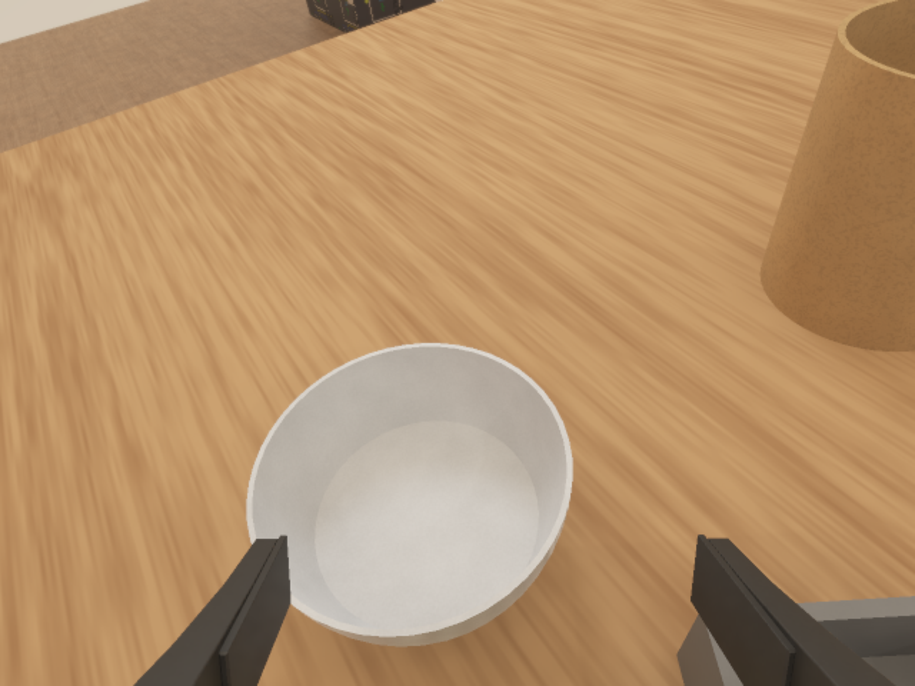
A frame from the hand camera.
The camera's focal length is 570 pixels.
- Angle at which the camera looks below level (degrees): 46
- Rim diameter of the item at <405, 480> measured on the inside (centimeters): 9.7
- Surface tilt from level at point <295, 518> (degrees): 70
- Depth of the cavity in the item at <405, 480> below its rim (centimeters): 3.4
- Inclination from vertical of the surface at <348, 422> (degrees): 19
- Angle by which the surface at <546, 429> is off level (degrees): 80
